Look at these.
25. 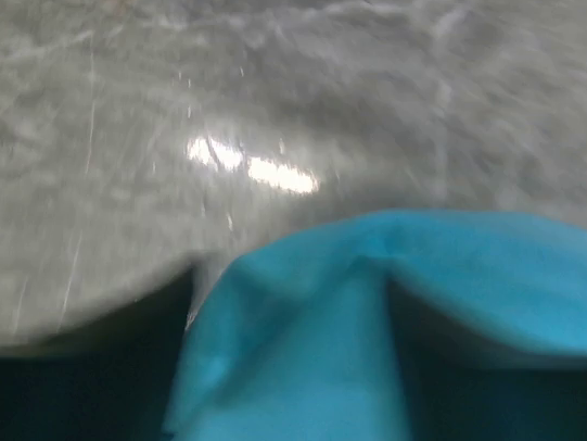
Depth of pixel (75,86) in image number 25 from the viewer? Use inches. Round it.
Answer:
It's roughly 8 inches from the lens.
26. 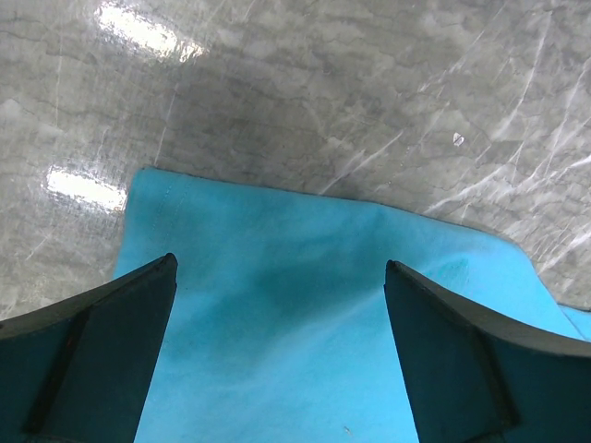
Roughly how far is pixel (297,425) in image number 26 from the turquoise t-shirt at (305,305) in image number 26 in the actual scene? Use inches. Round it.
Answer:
Close to 4 inches.
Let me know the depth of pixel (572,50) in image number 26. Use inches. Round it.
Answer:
Roughly 7 inches.
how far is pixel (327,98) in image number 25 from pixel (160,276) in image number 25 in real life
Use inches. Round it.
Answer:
5 inches or so.
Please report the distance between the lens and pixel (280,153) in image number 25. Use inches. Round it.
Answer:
8 inches or so.
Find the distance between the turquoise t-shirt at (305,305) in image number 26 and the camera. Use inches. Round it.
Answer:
That's 8 inches.
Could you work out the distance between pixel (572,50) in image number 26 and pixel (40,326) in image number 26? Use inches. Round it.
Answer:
About 10 inches.
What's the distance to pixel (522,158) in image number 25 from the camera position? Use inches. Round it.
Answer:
Pixel (522,158) in image number 25 sits about 8 inches away.
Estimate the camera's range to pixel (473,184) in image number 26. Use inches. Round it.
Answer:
It's about 8 inches away.
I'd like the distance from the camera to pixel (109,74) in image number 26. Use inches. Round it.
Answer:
It's 6 inches away.
